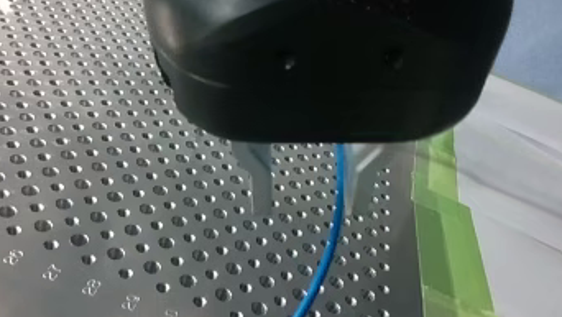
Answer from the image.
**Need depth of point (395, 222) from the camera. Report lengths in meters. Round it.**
0.36 m.

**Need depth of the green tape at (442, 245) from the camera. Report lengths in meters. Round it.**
0.36 m.

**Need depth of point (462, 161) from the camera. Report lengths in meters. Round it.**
0.49 m.

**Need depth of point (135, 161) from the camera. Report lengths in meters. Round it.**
0.32 m.

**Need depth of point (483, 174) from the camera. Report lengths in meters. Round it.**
0.48 m.

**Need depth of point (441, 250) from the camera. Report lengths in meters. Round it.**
0.35 m.

